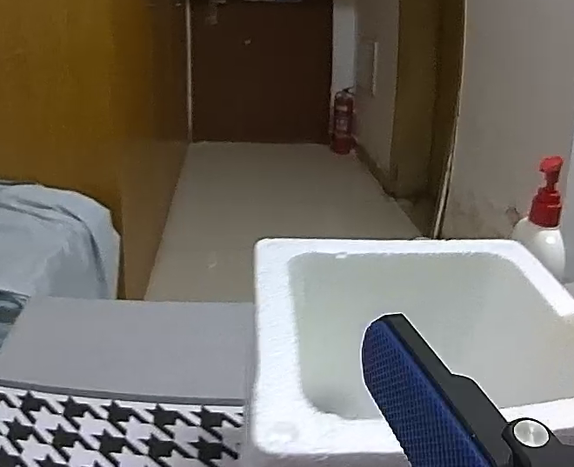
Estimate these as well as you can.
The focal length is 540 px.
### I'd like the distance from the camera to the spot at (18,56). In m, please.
1.21 m

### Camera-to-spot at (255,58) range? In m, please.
3.73 m

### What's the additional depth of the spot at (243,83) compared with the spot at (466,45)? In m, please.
1.78 m

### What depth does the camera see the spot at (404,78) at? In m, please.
2.81 m

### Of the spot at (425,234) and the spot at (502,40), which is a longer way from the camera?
the spot at (425,234)

